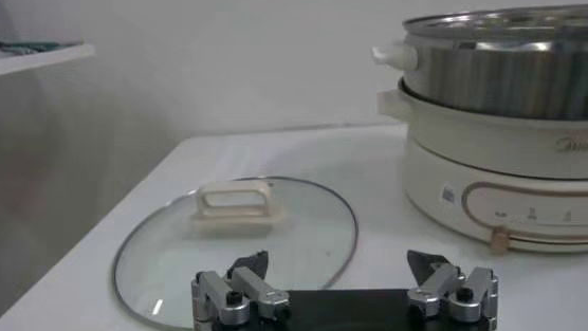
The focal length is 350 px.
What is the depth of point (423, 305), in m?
0.149
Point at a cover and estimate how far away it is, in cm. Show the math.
Location: (233, 242)
Opposite edges: (113, 283), (352, 209)
Apparent size = sqrt((352 - 113)**2 + (283 - 209)**2) = 250 px
Physical size ~ 28.3 cm
Distance from the camera = focal length * physical size / apparent size = 350 * 28.3 / 250 = 39.6 cm
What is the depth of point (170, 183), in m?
0.568
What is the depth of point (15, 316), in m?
0.331
